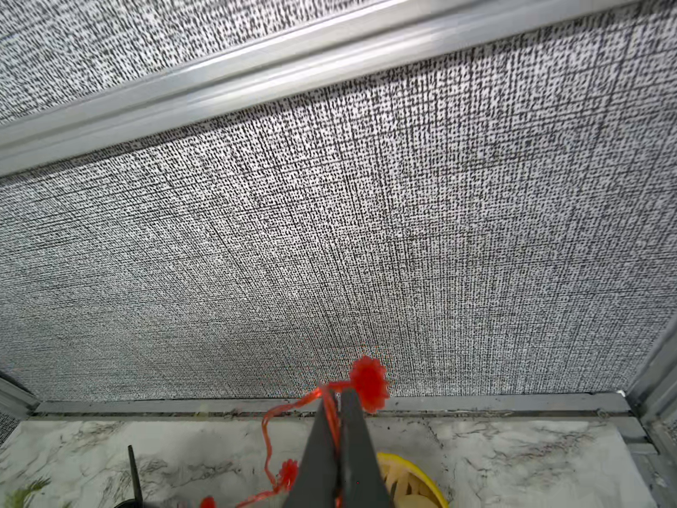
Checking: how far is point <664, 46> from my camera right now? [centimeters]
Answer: The camera is 16.2 centimeters from point <664, 46>.
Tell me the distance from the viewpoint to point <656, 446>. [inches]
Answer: I'd estimate 13.8 inches.
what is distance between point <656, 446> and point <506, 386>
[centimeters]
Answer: Somewhere around 16.4 centimeters.
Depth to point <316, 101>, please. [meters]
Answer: Looks like 0.202 meters.
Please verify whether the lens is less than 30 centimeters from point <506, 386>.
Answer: No
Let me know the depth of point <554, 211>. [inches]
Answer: That's 9.5 inches.
